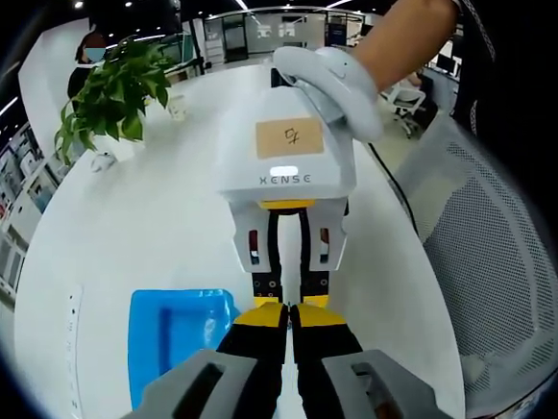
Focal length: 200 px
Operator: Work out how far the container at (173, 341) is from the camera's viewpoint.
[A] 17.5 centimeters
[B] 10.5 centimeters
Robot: A
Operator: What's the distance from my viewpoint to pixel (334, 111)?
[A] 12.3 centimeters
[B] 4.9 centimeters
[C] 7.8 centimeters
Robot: C
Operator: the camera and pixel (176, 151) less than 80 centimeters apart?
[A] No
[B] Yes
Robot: B
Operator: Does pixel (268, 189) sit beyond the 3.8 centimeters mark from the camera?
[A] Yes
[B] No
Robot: A
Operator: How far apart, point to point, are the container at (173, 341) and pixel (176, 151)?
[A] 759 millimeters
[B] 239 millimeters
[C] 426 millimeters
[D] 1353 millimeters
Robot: C
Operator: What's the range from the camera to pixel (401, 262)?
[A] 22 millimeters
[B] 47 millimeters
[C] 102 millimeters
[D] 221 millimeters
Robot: D
